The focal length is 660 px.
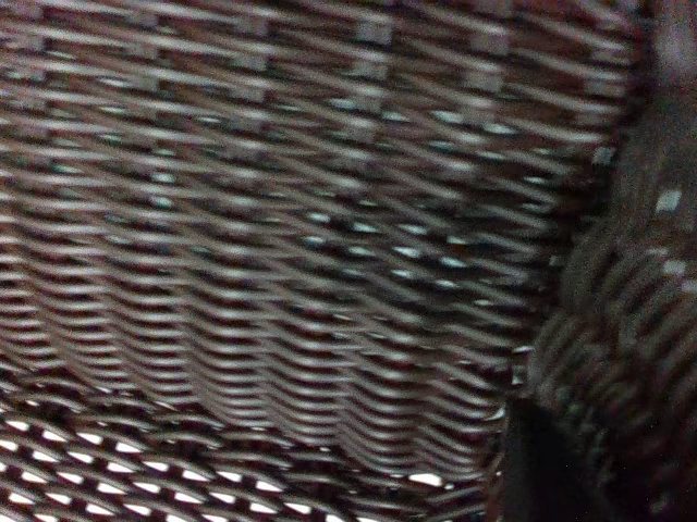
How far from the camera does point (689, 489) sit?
100mm
